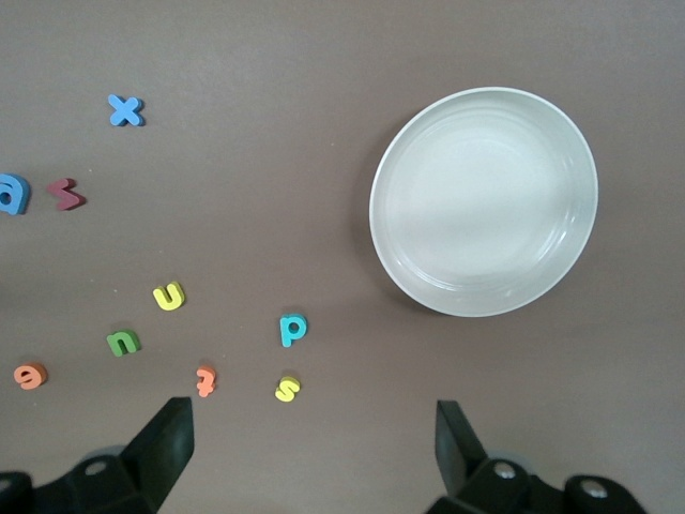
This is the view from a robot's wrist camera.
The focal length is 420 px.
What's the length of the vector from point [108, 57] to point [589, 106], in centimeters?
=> My estimate is 41.3 centimeters.
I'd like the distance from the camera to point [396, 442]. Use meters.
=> About 0.450 meters.
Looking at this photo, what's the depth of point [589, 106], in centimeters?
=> That's 36.0 centimeters.
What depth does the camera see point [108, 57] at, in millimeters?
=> About 341 millimeters.
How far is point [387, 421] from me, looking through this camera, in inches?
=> Roughly 17.4 inches.
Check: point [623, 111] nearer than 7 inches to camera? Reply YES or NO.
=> NO
